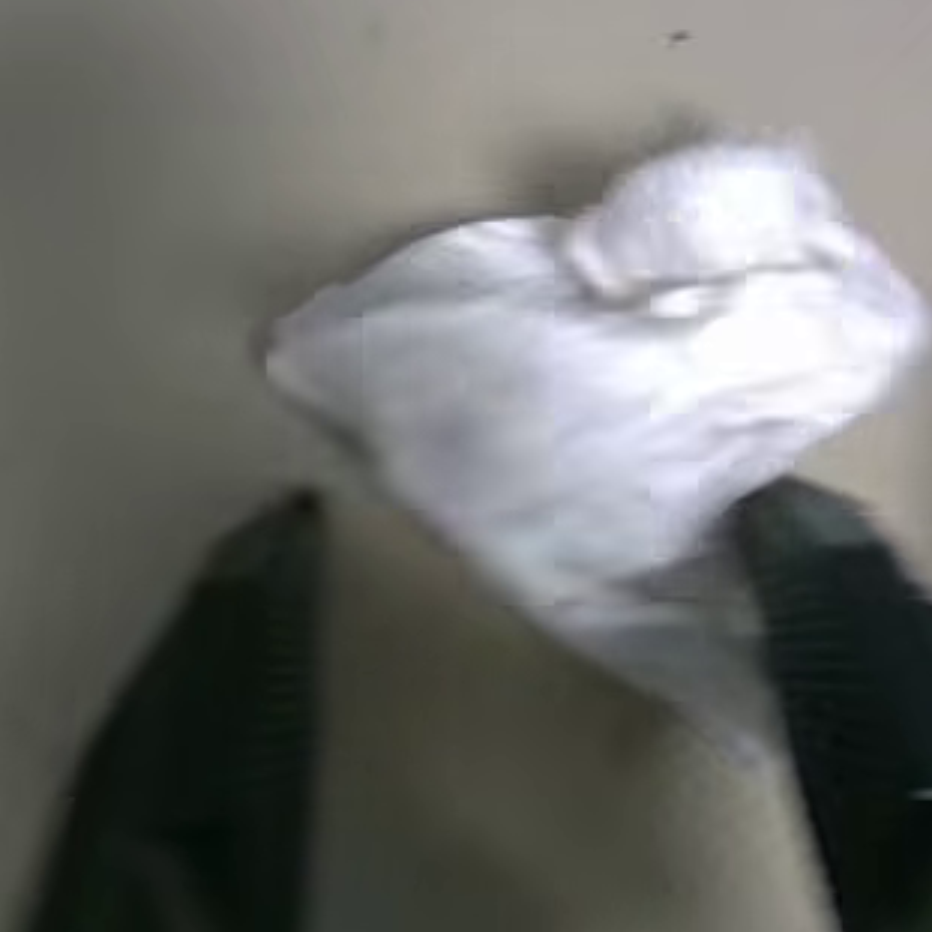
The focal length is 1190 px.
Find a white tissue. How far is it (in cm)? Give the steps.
Location: (567, 388)
Edge pixels: (486, 572), (828, 191)
Size in the image = sqrt((828 - 486)**2 + (572 - 191)**2) = 512 px
True size ~ 5.0 cm
Depth = focal length * true size / size in the image = 1190 * 5.0 / 512 = 11.6 cm
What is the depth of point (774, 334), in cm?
11.0
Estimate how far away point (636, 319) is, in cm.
10.8
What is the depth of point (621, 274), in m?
0.111
